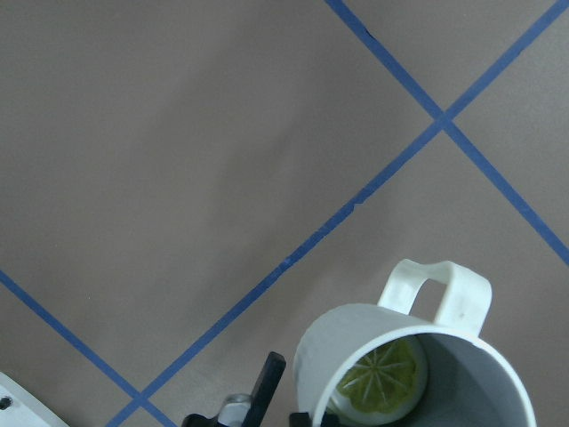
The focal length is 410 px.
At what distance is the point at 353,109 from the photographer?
0.35 m

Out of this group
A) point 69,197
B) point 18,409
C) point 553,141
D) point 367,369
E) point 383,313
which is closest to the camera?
point 383,313

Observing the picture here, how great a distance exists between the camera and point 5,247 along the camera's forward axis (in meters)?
0.39

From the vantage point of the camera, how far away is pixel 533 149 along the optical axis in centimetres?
35.2

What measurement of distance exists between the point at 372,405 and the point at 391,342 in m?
0.04

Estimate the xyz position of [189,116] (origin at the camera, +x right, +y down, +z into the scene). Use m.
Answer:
(-0.082, -0.087, 0.359)

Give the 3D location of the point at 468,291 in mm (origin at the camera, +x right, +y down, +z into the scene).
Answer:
(78, 32, 177)

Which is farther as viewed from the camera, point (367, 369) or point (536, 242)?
point (536, 242)

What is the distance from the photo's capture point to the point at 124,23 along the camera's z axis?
1.136 feet

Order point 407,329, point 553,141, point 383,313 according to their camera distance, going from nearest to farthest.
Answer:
point 407,329 < point 383,313 < point 553,141

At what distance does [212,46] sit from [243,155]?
93 mm

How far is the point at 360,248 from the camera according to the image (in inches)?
14.77

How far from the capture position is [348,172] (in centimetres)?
36.2

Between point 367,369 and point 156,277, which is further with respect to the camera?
point 156,277

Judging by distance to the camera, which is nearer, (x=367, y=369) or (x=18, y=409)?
(x=367, y=369)

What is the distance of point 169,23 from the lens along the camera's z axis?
1.132 feet

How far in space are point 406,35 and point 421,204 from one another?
0.465 ft

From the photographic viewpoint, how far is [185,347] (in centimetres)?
40.1

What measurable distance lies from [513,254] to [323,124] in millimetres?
206

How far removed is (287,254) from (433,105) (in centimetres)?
18.0

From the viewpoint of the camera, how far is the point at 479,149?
354mm

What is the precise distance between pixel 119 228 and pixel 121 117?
99 mm

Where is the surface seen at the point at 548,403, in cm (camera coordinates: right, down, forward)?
(25.5, 18.1, 39.6)
